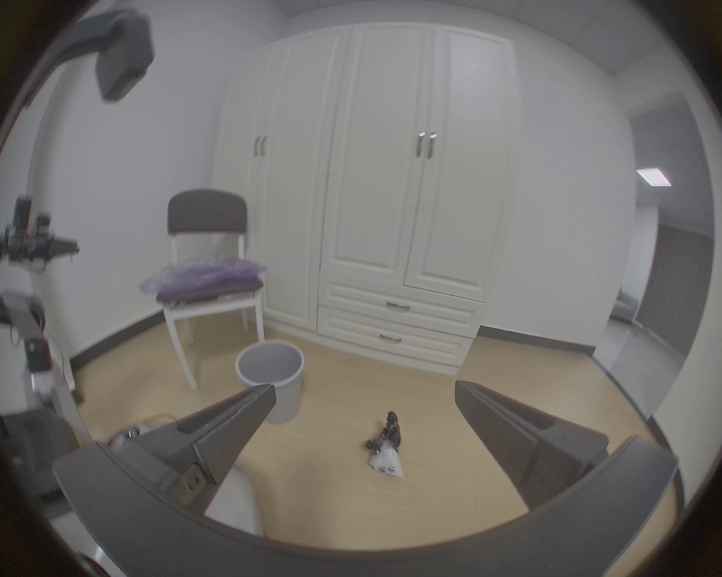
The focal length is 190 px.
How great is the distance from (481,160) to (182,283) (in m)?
1.17

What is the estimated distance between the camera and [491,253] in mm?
717

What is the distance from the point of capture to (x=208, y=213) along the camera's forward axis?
2.390ft

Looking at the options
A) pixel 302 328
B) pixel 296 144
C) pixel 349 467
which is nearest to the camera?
pixel 349 467

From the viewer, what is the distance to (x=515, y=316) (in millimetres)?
1291

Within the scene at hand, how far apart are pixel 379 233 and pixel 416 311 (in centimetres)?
38.7

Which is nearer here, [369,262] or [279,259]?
[369,262]

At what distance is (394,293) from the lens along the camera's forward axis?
869 millimetres

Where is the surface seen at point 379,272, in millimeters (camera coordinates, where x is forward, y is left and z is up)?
(863, -85, 72)

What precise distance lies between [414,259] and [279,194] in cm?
71.3

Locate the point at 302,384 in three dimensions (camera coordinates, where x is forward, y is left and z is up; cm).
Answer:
(79.1, 25.9, -42.2)

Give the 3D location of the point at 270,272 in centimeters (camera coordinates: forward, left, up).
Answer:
(100.5, 49.6, 9.3)

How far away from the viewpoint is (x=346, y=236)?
33.35 inches

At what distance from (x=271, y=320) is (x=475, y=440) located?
120.5cm

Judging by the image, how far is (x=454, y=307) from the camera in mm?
821

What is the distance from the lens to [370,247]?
0.84 meters

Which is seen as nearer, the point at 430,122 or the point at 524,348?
the point at 430,122

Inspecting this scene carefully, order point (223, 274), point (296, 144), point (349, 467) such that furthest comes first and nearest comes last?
1. point (296, 144)
2. point (223, 274)
3. point (349, 467)

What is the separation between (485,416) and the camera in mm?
62

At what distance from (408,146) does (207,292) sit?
3.032 feet

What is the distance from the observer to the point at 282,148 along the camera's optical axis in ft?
2.55

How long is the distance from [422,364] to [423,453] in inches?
18.62

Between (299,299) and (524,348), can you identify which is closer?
(299,299)
